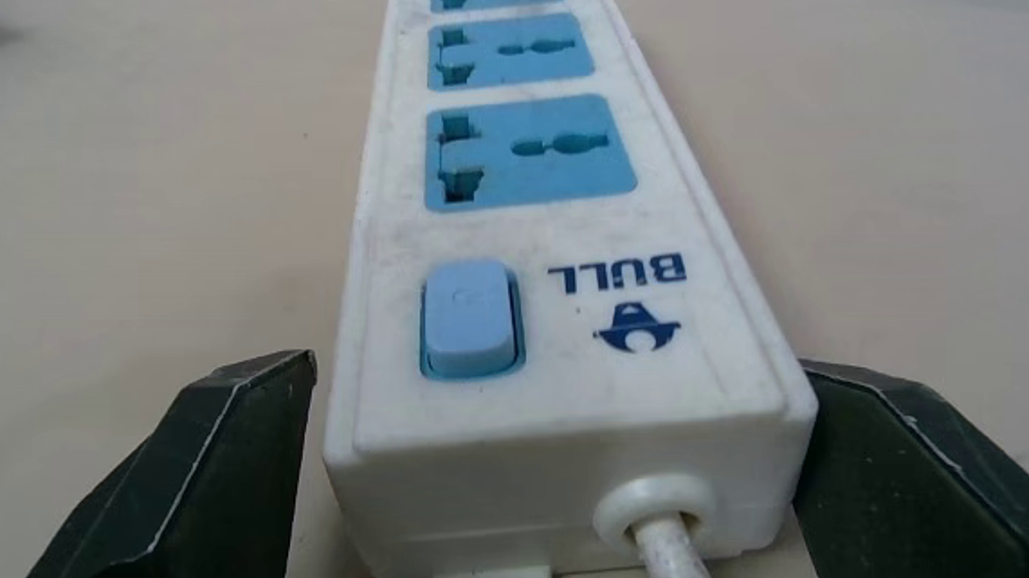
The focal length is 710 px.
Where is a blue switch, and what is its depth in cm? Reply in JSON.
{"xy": [471, 334], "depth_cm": 8.3}
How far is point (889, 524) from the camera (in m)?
0.07
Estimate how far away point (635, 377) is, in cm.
8.1
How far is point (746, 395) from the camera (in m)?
0.08
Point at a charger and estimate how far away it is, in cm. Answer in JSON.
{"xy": [566, 373], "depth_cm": 8.2}
